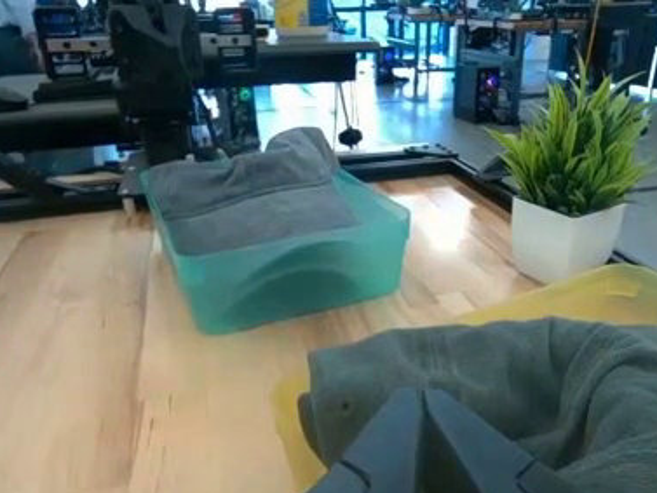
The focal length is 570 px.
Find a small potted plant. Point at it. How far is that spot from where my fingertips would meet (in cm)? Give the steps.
Where the fingertips would meet: at (425, 413), depth ≈ 10.9 cm
Small potted plant: at (575, 168), depth ≈ 43.1 cm
Forward = object depth - fingertip depth = 43.1 - 10.9 = 32.2 cm
Right of the fingertips ≈ 14.7 cm
Down from the fingertips ≈ -13.3 cm
Straight-line distance = √(forward² + right² + down²) = √(32.2² + 14.7² + (-13.3)²) = 37.8 cm
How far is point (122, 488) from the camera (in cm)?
29.8
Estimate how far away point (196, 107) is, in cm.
66.0
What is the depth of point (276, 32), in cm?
109.8
